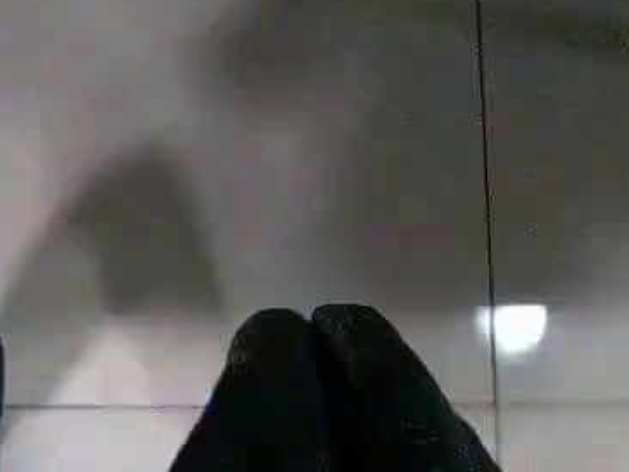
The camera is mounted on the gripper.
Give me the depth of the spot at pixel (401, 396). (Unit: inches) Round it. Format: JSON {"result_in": 4}
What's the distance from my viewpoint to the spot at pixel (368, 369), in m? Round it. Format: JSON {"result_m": 0.10}
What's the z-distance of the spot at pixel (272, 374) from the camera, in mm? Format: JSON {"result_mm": 99}
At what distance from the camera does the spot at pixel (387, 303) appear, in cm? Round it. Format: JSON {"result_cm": 50}
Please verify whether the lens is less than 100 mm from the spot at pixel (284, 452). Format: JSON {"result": true}
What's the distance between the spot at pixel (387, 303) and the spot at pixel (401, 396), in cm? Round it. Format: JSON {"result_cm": 40}
